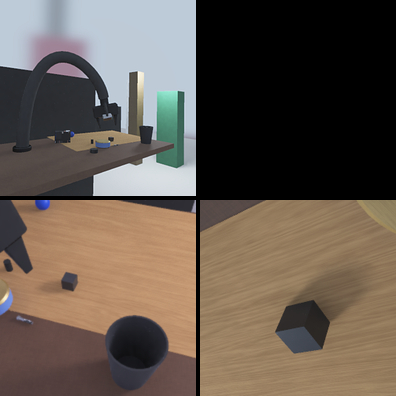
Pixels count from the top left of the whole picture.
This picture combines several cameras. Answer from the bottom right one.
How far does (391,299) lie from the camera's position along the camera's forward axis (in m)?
0.226

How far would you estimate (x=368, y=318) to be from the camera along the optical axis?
247mm

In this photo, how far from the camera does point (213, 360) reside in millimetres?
362

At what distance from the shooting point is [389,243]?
0.194 m

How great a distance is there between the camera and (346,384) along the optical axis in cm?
32.2

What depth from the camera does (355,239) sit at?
19.9 cm

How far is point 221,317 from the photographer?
0.300 metres

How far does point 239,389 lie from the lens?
0.394 metres

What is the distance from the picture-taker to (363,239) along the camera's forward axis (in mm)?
197
